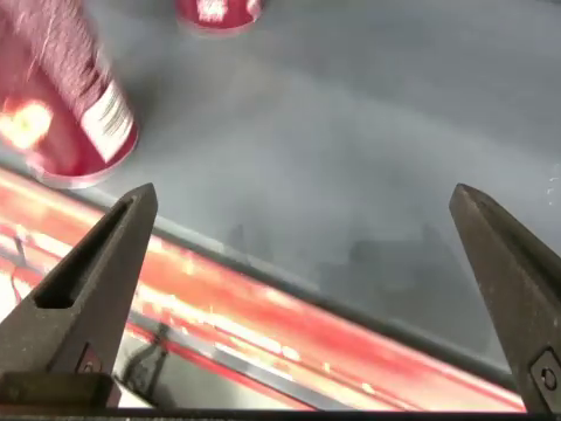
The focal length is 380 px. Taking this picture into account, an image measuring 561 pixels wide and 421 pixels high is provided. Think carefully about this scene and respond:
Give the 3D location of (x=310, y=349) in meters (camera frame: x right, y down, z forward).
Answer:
(0.015, 0.069, 0.189)

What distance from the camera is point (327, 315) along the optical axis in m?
0.190

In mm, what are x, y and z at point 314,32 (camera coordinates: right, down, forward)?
(25, -127, 274)

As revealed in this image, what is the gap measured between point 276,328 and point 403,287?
6.9 centimetres

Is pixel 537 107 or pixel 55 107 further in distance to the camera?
pixel 537 107

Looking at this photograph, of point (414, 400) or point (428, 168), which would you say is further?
point (428, 168)

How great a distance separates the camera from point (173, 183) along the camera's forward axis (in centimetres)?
21.6

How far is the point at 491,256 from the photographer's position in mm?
100

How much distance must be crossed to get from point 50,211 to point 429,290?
0.206 m

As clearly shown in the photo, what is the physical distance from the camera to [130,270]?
0.333 ft

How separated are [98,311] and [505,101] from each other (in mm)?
276

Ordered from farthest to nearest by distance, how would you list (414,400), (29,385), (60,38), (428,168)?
(428,168) > (414,400) > (60,38) > (29,385)

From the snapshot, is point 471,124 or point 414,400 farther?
point 471,124

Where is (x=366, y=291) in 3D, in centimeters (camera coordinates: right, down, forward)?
(4.4, 4.2, 19.6)

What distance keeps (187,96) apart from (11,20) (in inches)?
4.68

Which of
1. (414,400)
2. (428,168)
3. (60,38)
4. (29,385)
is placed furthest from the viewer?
(428,168)

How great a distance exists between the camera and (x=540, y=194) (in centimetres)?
22.8

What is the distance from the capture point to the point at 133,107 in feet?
0.776

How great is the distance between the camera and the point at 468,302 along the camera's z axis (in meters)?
0.197

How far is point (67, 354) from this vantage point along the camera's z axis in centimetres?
6.9

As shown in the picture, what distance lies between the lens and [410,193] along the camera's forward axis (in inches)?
8.77

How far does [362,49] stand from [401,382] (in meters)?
0.214

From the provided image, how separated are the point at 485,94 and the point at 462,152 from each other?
0.179 ft
